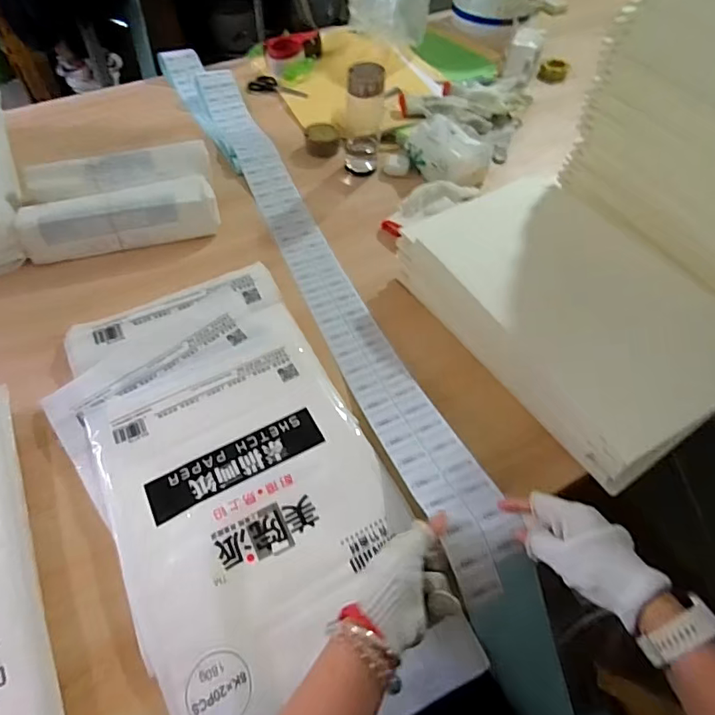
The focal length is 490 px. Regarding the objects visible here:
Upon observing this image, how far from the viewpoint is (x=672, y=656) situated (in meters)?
0.406

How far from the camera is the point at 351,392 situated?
648mm

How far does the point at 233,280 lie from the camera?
0.718 m

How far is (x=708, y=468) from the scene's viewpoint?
5.510 feet

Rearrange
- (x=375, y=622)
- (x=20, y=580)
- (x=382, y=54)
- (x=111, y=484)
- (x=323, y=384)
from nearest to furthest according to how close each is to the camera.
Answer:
(x=375, y=622)
(x=20, y=580)
(x=111, y=484)
(x=323, y=384)
(x=382, y=54)

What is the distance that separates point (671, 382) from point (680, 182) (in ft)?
0.983

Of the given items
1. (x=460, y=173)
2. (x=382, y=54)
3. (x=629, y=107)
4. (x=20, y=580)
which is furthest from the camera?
(x=382, y=54)

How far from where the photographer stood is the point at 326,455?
0.580 m

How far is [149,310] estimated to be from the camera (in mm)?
682

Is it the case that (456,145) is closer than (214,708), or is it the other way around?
(214,708)

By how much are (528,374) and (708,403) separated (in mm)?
183

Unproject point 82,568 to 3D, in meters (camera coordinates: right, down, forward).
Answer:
(-0.295, 0.224, 0.521)

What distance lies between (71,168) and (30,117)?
327 millimetres

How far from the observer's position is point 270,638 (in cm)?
48.1

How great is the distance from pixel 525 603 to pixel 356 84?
2.529 feet

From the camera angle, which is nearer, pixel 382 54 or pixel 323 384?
pixel 323 384

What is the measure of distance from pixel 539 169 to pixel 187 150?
656 mm

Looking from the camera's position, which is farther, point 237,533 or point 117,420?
point 117,420

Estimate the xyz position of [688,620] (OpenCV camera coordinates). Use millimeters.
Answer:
(246, 195, 406)

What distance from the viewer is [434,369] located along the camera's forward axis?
66.6cm

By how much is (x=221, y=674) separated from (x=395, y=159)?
2.711 ft

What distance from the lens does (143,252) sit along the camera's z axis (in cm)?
77.1

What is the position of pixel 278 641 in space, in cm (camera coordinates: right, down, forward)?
(-7.7, 26.6, 48.0)
